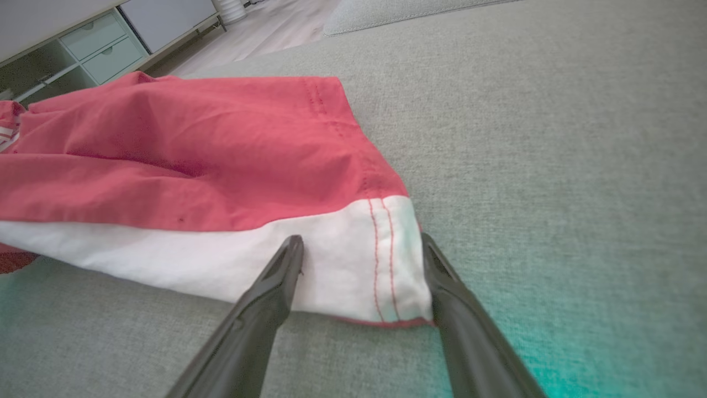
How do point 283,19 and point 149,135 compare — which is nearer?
point 149,135

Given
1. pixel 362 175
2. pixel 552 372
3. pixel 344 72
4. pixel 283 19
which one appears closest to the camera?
pixel 552 372

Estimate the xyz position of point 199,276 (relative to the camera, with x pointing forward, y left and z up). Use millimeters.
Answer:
(110, 63, -22)

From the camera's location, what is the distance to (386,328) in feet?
0.289

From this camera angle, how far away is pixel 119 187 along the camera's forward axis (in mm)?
123

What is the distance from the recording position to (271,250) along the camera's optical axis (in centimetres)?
10.9

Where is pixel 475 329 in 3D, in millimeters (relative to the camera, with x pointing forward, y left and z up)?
(66, -30, -26)

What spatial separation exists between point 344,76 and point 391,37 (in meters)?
0.075

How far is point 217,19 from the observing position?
2441mm

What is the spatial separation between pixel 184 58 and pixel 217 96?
2.822 metres

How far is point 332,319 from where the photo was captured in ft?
0.312

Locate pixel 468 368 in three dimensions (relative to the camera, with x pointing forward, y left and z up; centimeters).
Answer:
(6.1, -2.6, -3.4)

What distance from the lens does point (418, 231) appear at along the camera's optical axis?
9.8cm

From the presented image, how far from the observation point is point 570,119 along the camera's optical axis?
11.7cm

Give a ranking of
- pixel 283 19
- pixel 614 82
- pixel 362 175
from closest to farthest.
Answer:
pixel 362 175
pixel 614 82
pixel 283 19

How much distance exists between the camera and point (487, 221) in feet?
0.325

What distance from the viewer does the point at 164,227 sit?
126mm

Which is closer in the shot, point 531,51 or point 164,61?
point 531,51

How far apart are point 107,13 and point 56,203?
7.940 ft

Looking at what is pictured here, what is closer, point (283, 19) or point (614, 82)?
point (614, 82)

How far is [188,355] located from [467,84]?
18.8 centimetres

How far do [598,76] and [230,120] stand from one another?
181 mm

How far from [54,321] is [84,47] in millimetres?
2265
